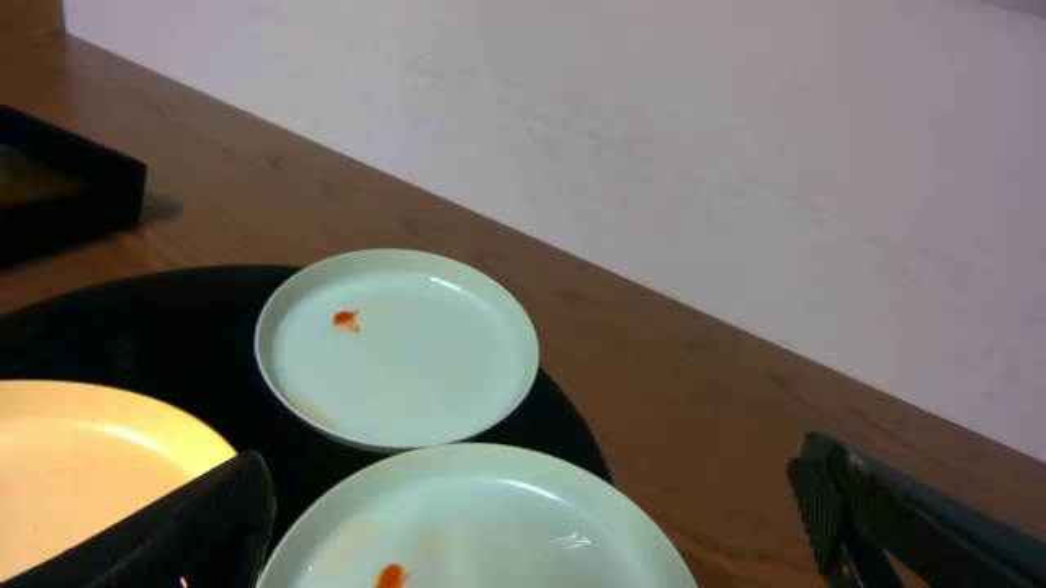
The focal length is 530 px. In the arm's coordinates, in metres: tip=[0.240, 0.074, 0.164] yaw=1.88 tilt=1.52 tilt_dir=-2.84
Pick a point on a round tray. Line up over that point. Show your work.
Round tray: at (151, 334)
Spot straight below the gripper: below the picture
Gap right in the picture ≈ -0.195 m
Gap up in the picture ≈ 0.210 m
Picture right, in the arm's axes = (cos(yaw), sin(yaw)) = (cos(1.88), sin(1.88)) = (-0.304, 0.953)
Picture up, in the arm's axes = (-sin(yaw), cos(yaw)) = (-0.953, -0.304)
Move = gap right · picture right + gap up · picture up = -0.195 · (-0.304, 0.953) + 0.210 · (-0.953, -0.304) = (-0.141, -0.250) m
Target = tip + move = (0.240, 0.074) + (-0.141, -0.250) = (0.099, -0.176) m
Distance to move = √((-0.141)² + (-0.250)²) = 0.287 m
Already lined up (within 0.02 m)? 0.287 ≥ 0.02, so no
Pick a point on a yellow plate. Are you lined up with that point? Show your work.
Yellow plate: at (103, 448)
Spot straight below the gripper: below the picture
Gap right in the picture ≈ -0.159 m
Gap up in the picture ≈ 0.116 m
Picture right, in the arm's axes = (cos(yaw), sin(yaw)) = (cos(1.88), sin(1.88)) = (-0.304, 0.953)
Picture up, in the arm's axes = (-sin(yaw), cos(yaw)) = (-0.953, -0.304)
Move = gap right · picture right + gap up · picture up = -0.159 · (-0.304, 0.953) + 0.116 · (-0.953, -0.304) = (-0.062, -0.187) m
Target = tip + move = (0.240, 0.074) + (-0.062, -0.187) = (0.178, -0.113) m
Distance to move = √((-0.062)² + (-0.187)²) = 0.197 m
Lined up (within 0.02 m)? 0.197 ≥ 0.02, so no
